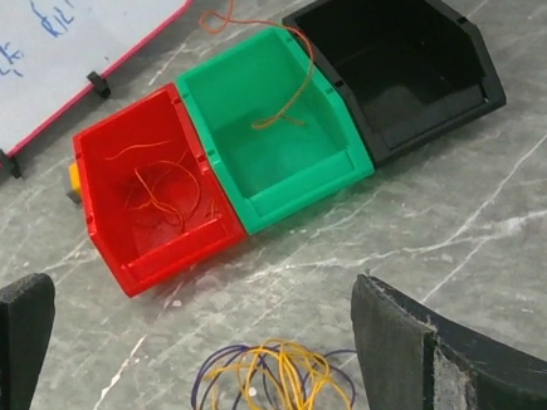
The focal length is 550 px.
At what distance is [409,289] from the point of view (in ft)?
1.407

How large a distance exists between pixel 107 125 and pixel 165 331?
8.55 inches

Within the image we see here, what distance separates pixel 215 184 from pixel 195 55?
29.7cm

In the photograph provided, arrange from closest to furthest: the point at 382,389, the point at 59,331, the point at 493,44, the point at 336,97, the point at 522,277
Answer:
the point at 382,389 < the point at 522,277 < the point at 336,97 < the point at 59,331 < the point at 493,44

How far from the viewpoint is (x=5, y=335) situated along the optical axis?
0.113m

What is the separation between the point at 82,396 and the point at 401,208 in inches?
12.60

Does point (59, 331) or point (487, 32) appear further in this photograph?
point (487, 32)

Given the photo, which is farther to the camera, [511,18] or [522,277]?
[511,18]

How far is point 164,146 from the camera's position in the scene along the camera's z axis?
57.5 cm

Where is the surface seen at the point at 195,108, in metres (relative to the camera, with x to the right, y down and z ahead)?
(-0.074, -0.090, 0.508)

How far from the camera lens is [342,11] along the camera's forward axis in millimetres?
555

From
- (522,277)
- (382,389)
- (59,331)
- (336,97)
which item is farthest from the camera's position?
(59,331)

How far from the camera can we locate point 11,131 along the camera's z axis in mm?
654

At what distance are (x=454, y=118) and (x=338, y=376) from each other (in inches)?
9.12

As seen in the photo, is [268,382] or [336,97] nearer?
[268,382]

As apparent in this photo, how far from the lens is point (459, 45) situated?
0.482 metres

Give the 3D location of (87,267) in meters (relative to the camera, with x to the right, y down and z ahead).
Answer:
(-0.192, 0.064, 0.544)

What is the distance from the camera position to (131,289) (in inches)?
18.46

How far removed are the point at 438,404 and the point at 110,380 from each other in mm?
422

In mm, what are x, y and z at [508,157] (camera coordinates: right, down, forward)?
(193, -39, 471)

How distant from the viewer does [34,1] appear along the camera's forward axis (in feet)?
2.133

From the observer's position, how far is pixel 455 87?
1.729 ft

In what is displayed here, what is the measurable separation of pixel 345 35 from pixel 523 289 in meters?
0.311
